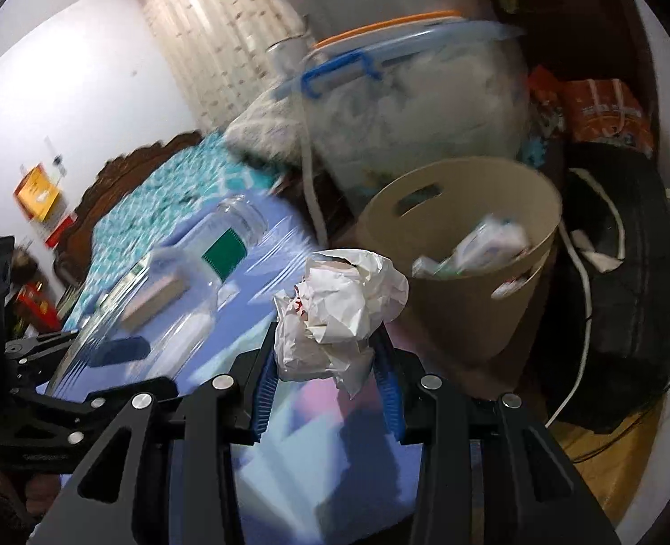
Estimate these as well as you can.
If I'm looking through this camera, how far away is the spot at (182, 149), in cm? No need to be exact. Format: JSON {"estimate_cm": 194}
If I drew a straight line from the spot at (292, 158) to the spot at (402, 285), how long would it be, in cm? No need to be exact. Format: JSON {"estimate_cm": 59}
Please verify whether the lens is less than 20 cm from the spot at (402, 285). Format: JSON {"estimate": true}
